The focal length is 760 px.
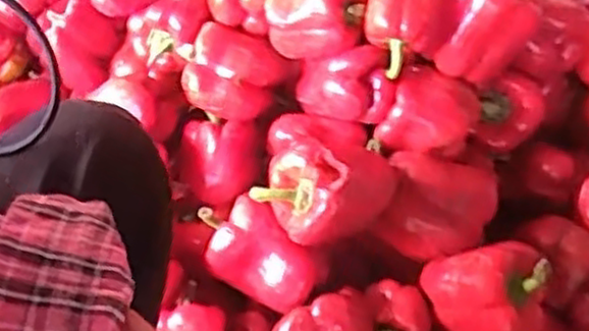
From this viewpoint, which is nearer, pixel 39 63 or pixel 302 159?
pixel 302 159

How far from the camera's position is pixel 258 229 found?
2.425ft

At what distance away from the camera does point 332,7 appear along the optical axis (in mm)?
752

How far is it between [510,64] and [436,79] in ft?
0.307

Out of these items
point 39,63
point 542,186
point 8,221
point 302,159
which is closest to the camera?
point 8,221

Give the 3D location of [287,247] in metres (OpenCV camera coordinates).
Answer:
(-0.007, 0.079, 0.736)

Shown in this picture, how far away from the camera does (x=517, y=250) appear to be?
28.11 inches

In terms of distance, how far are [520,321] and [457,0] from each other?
0.310 meters

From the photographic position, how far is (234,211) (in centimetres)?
74.3

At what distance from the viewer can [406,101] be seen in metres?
0.766

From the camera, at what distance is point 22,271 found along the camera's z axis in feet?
1.059

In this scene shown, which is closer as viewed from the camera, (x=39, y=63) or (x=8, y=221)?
(x=8, y=221)

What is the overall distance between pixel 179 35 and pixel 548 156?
427mm

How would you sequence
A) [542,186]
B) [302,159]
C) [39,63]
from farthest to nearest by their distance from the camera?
[39,63], [542,186], [302,159]

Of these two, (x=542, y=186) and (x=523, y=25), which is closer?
(x=523, y=25)

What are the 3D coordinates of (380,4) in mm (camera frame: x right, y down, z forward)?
(81, -154, 734)

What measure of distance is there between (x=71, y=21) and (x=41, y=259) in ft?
1.960

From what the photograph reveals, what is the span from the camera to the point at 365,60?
770mm

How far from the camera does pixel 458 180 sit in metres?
0.734

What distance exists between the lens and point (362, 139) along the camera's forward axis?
31.38 inches

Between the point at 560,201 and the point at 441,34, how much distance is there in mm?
209

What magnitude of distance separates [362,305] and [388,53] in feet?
0.810

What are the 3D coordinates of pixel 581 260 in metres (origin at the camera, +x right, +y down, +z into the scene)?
(0.272, 0.090, 0.756)
